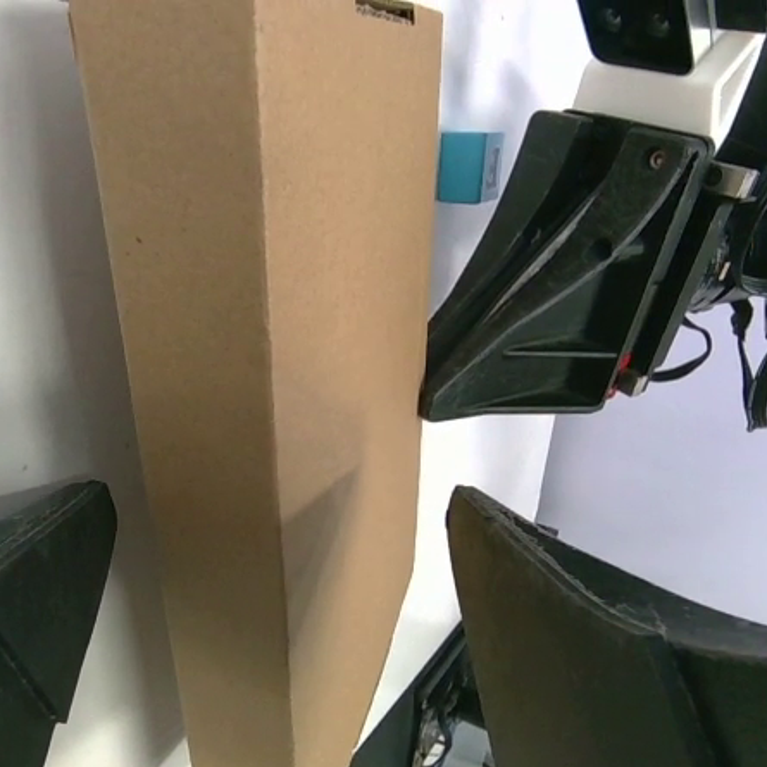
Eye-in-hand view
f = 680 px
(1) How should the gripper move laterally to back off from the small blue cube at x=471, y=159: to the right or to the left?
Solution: left
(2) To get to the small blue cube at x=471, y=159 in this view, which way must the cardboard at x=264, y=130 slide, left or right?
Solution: right
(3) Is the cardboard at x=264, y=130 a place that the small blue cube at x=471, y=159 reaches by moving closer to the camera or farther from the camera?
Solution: closer
